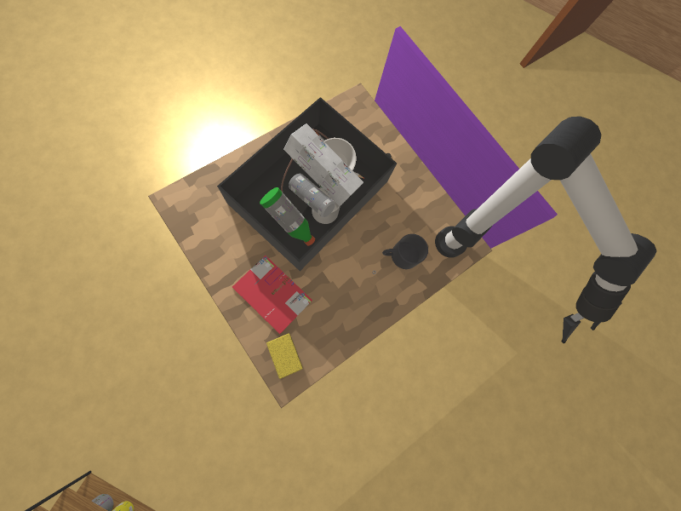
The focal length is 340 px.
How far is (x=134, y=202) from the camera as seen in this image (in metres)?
1.77

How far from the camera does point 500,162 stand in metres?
0.99

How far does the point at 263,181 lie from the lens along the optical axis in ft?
3.41

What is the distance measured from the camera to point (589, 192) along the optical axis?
57.1 cm

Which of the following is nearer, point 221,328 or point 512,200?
point 512,200

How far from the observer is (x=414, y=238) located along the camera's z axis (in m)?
1.00

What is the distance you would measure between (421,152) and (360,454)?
4.508ft

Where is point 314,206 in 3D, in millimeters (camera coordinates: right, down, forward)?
(-68, -129, 891)

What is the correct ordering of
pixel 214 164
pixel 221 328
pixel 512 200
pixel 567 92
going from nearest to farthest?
pixel 512 200 → pixel 214 164 → pixel 221 328 → pixel 567 92

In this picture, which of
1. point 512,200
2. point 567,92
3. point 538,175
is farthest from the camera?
point 567,92

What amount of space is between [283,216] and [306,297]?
23.8 centimetres

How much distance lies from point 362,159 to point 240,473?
57.18 inches

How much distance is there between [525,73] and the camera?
223.4cm

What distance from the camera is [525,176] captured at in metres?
0.63

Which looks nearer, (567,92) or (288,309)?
(288,309)

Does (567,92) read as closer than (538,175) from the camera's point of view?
No

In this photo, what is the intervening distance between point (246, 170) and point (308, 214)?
215 mm

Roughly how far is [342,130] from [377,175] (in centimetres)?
17.5

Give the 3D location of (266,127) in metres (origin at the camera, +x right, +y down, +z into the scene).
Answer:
(-0.423, -0.735, 1.947)

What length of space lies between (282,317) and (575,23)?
8.321 ft

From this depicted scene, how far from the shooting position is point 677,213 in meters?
2.09

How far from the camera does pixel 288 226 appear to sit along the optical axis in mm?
907

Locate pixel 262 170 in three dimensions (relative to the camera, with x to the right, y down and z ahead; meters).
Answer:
(-0.236, -0.257, 1.030)
